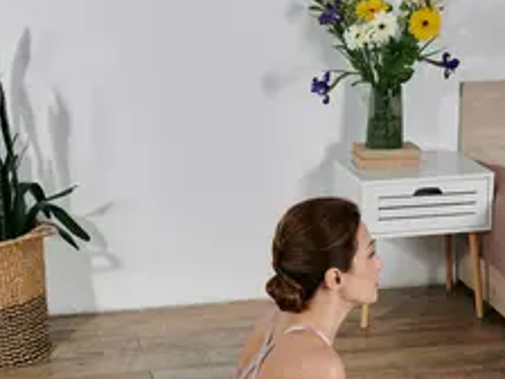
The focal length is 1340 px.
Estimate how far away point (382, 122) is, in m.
4.371
